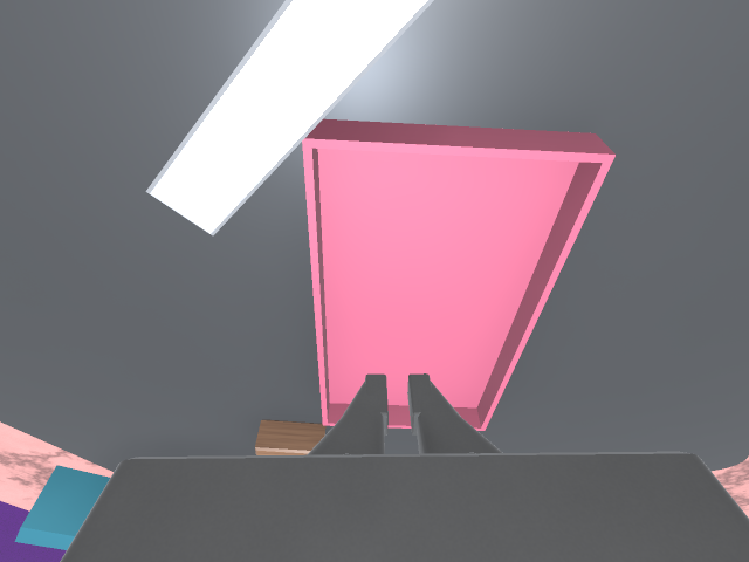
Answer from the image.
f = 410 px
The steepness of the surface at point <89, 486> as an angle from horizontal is 90 deg.
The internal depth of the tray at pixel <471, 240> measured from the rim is 0.013 m.
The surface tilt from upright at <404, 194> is 90 deg.
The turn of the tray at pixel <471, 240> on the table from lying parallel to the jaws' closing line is 87 deg.
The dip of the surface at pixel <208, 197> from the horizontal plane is 0 deg.
